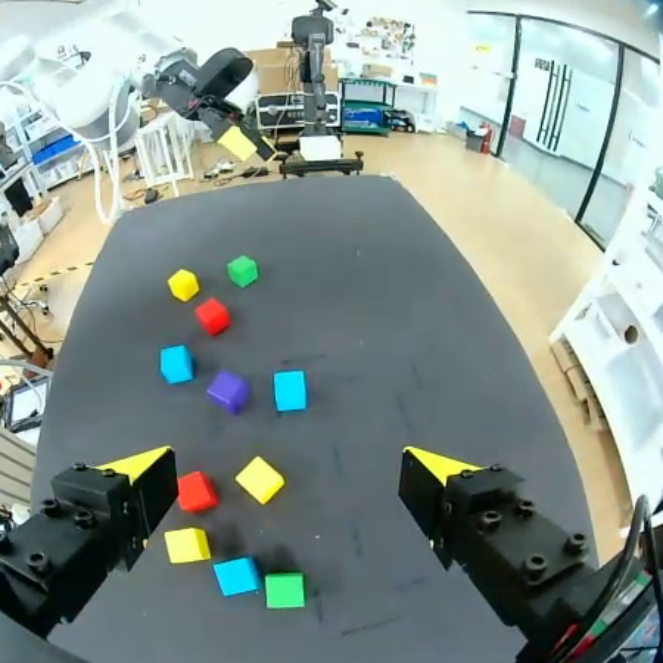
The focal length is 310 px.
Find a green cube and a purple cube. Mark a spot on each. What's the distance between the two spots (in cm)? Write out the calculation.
Green cube: pixel (282, 588), depth: about 19.5 cm
Purple cube: pixel (229, 389), depth: about 31.1 cm
Gap across the image: about 16.3 cm
Depth gap = 31.1 - 19.5 = 11.6 cm
Straight-line distance = sqrt(gap across the image^2 + depth gap^2) = sqrt(16.3^2 + 11.6^2) = 20.0 cm
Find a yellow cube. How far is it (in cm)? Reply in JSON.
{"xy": [258, 478], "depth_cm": 25.5}
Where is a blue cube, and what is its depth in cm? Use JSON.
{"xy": [236, 575], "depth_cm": 20.1}
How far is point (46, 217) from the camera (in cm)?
212.9
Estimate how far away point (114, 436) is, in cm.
30.6
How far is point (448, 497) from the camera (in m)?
0.07
